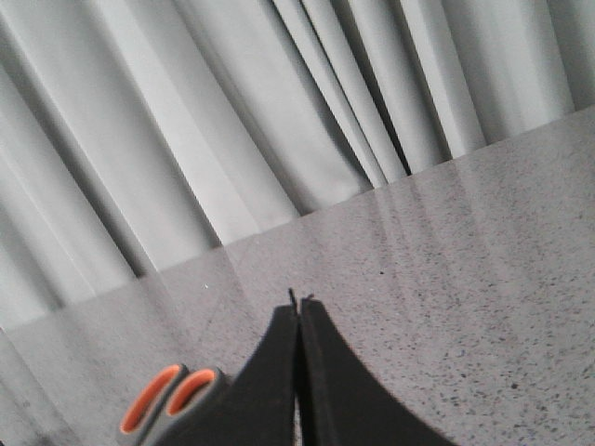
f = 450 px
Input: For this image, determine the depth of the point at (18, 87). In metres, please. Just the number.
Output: 0.674
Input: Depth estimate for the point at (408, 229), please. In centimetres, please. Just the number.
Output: 45.6
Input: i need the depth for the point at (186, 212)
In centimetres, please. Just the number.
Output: 71.0
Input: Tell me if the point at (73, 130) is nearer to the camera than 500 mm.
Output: nope
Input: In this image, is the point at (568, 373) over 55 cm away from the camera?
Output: nope
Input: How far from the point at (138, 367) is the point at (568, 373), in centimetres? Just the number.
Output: 35.2
